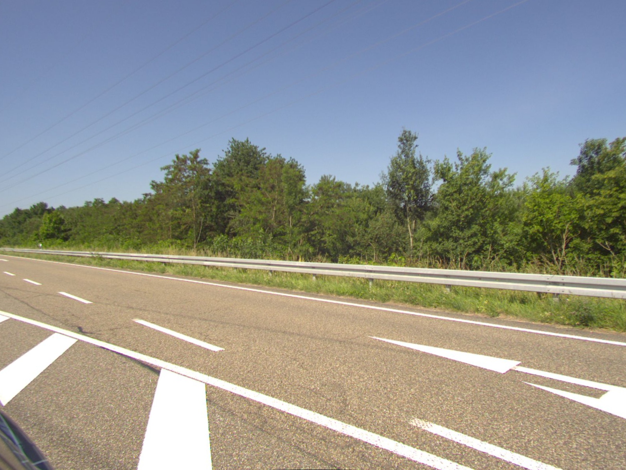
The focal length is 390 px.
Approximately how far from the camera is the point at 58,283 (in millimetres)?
14645

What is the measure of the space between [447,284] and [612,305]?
2794mm

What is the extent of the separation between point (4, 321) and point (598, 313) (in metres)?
10.7

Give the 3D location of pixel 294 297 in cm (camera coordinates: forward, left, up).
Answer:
(980, 47, -152)

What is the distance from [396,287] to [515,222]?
10445mm

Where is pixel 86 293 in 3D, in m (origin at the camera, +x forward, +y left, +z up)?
(11.42, 6.58, -1.66)

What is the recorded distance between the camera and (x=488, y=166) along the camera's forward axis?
52.3ft

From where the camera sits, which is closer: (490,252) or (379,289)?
(379,289)

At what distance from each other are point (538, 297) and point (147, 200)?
44.9m

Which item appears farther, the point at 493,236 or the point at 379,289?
the point at 493,236

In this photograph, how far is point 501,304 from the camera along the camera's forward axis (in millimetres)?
7079

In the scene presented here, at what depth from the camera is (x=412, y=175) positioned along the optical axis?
1499 cm

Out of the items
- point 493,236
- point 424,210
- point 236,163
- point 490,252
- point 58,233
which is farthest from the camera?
point 58,233

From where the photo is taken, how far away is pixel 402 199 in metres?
15.9

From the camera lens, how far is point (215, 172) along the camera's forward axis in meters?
33.9

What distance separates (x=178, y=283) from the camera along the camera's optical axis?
1365 centimetres

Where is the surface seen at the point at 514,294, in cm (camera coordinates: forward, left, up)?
(779, -404, -115)

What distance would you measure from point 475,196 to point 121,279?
47.3 ft

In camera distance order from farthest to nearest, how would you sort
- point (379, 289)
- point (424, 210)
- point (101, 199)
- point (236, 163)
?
point (101, 199) → point (236, 163) → point (424, 210) → point (379, 289)

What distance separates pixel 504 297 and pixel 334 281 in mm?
4107

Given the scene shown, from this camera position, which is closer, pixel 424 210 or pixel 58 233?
pixel 424 210

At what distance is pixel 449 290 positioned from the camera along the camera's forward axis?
26.3ft

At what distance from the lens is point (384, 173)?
51.2 feet
